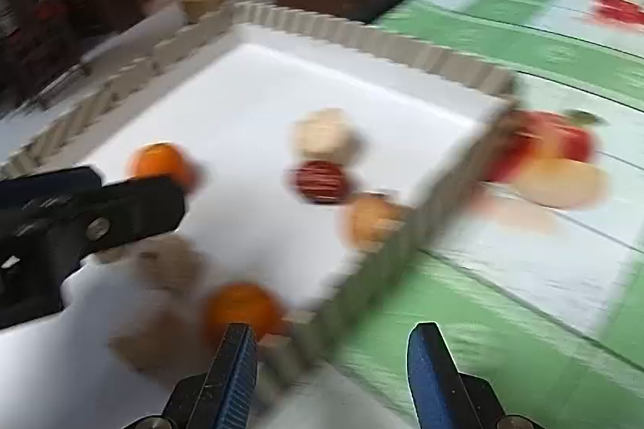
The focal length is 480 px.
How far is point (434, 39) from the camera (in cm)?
31.8
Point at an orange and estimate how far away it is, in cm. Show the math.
Position in the image: (249, 304)
Edges: (204, 317), (280, 306)
Size in pixels = √((280 - 204)² + (317 - 306)²) = 77 px
True size ≈ 2.7 cm
Depth = focal length · true size / size in pixels = 480 · 2.7 / 77 = 16.8 cm
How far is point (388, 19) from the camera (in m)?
0.346
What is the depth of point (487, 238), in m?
0.191
